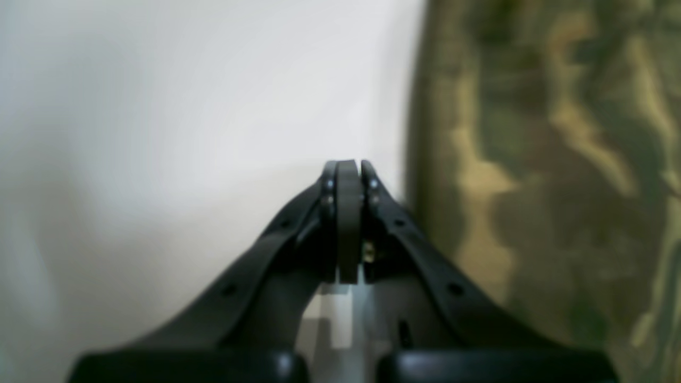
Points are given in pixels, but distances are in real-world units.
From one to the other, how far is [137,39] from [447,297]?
17.9 cm

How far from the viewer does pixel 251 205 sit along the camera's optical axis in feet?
0.41

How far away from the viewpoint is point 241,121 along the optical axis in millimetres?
133

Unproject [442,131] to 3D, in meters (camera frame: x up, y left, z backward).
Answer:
(0.029, -0.044, -0.131)

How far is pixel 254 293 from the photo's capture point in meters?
0.06

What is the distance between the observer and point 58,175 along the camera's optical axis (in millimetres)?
132

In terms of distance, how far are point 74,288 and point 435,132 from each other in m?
0.17

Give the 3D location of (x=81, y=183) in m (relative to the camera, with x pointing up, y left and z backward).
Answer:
(0.005, 0.122, -0.131)

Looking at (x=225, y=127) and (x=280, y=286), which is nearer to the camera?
(x=280, y=286)

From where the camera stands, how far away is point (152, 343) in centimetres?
4.9

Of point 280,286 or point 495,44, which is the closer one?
point 280,286

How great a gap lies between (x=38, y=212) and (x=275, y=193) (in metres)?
0.11

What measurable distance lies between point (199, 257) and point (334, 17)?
12.7 cm

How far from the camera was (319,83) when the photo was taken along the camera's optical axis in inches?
5.28

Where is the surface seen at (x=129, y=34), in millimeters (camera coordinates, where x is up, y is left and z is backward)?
(80, 108, -142)

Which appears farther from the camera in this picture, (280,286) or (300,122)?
(300,122)

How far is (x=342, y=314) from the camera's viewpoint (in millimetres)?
116

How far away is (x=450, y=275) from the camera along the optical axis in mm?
67

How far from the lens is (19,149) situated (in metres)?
0.13

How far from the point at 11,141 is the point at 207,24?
109mm

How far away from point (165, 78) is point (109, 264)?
0.09 metres
